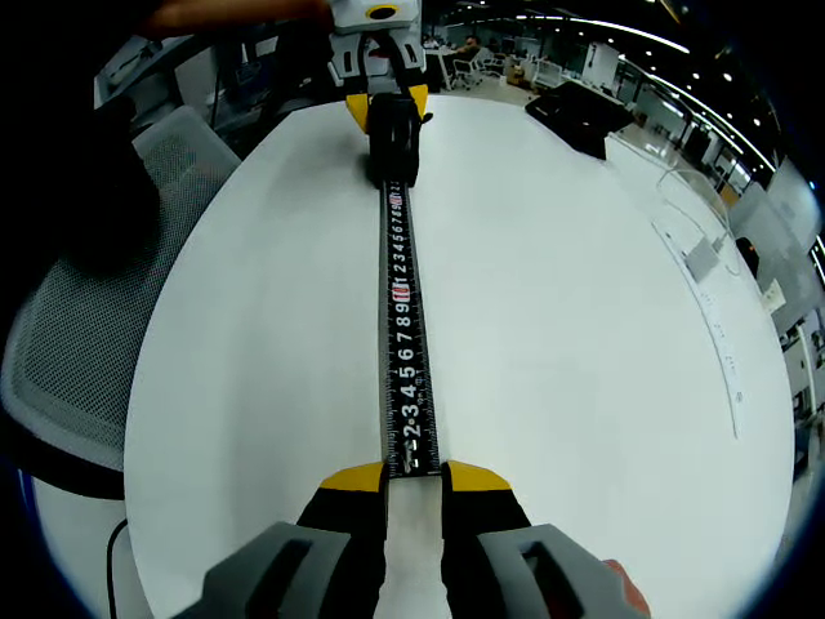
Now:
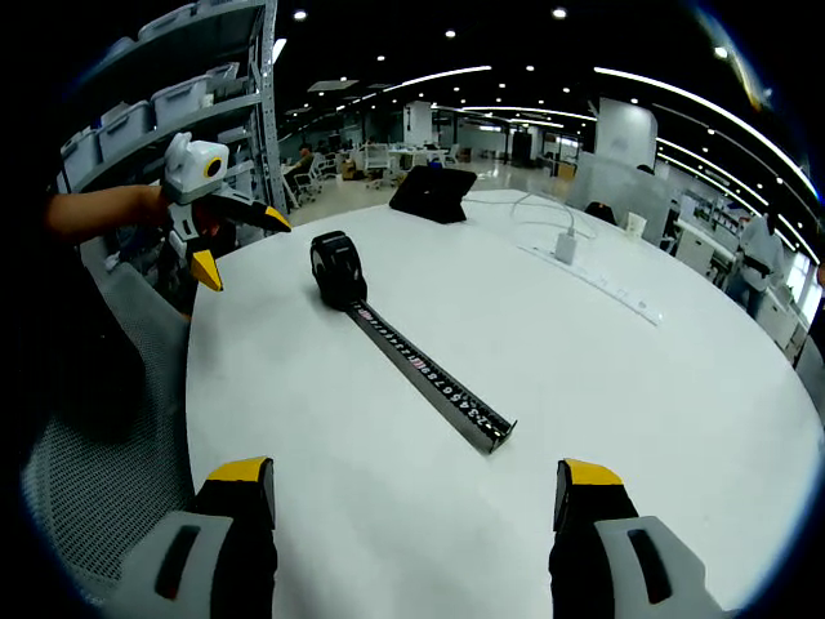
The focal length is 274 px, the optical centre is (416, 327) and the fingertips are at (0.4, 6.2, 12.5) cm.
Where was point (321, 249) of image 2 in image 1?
[378, 104]
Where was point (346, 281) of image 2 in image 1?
[394, 152]
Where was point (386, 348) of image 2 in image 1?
[383, 250]
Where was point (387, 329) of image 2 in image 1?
[405, 229]
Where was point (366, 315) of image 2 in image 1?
[396, 201]
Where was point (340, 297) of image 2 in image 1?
[381, 170]
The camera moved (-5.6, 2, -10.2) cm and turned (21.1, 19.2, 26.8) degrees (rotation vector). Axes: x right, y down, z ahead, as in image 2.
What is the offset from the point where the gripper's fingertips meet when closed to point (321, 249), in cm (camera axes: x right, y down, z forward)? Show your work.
Match in image 1: (378, 104)
Lens distortion: too large to triangulate
Depth ≈ 30.1 cm
Right of the camera ≈ -11.2 cm
Down from the camera ≈ -9.3 cm
From the fingertips = (right, down, depth) - fingertips = (-11.2, -9.3, 30.1) - (0.4, 6.2, 12.5) = (-11.6, -15.5, 17.6) cm
Between the fingers? no
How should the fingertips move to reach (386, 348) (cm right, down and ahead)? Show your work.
Match in image 1: (383, 250)
Lens distortion: small
Without the rotation = (383, 250) rotated by (-21.1, -19.2, -26.8) degrees = (275, 396)
Disparity in x = 275 - 386 = -111 px
Pixels from centre = 275 - 416 = -141 px
Depth = (focal length * move right - pixels from centre * move ahead) / disparity = (274 * (-5.6) - (-141) * (-10.2)) / (-111) = (-1534.4 - 1438.2) / (-111) = -2972.6 / (-111) = 26.8 cm
Right of the camera = (x - centre x) * depth / focal length = (386 - 416) * 26.8 / 274 = -2.9 cm
Down from the camera = (y - centre y) * depth / focal length = (348 - 327) * 26.8 / 274 = 2.1 cm
From the fingertips = (right, down, depth) - fingertips = (-2.9, 2.1, 26.8) - (0.4, 6.2, 12.5) = (-3.3, -4.1, 14.3) cm
Between the fingers? no
